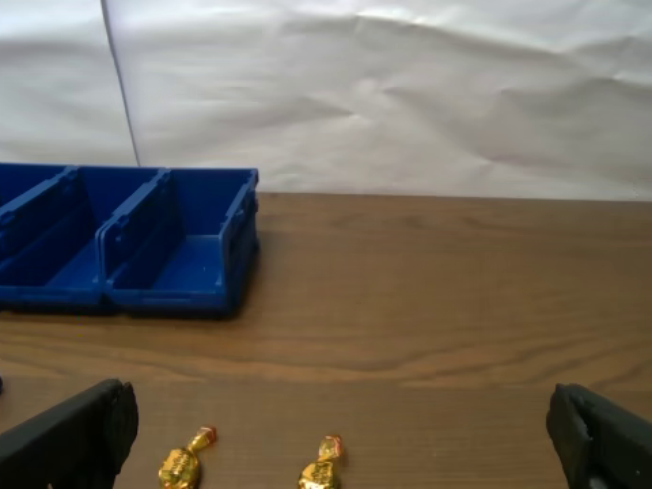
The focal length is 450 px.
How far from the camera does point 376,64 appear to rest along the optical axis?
529 mm

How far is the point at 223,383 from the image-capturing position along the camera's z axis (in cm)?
32.3

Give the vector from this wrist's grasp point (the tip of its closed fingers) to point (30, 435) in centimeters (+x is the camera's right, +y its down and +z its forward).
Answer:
(-5.1, -0.2, -2.8)

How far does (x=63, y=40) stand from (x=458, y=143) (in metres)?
0.49

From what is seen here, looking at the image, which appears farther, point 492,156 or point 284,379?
point 492,156

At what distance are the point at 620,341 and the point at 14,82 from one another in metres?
0.72

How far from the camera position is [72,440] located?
7.9cm

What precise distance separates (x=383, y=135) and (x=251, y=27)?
0.657ft

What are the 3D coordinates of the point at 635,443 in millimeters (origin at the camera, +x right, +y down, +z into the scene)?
(51, 33, 70)

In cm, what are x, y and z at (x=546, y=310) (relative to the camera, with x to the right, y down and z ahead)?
(20.1, 6.0, 39.4)

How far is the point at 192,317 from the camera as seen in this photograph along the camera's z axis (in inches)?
15.36

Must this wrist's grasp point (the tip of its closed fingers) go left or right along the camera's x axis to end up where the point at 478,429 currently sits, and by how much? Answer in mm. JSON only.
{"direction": "right", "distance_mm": 95}

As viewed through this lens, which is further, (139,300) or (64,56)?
(64,56)

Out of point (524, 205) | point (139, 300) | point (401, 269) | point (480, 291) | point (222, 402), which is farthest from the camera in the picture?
point (524, 205)

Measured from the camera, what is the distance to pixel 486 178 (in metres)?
0.59

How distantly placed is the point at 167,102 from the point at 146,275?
0.844ft

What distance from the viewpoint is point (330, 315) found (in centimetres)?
39.0

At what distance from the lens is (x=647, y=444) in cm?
6.8

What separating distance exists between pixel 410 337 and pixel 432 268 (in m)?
0.11

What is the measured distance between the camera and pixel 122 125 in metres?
0.58

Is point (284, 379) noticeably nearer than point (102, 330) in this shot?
Yes

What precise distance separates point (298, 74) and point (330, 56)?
0.04 metres

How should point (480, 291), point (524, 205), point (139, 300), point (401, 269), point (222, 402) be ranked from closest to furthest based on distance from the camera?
1. point (222, 402)
2. point (139, 300)
3. point (480, 291)
4. point (401, 269)
5. point (524, 205)

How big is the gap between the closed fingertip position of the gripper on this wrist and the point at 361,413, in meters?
0.22

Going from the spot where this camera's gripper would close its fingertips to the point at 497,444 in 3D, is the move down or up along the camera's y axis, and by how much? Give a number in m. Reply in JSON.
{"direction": "down", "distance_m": 0.096}

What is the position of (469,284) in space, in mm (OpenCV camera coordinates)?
(141, 39, 431)

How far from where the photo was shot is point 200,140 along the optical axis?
587 mm
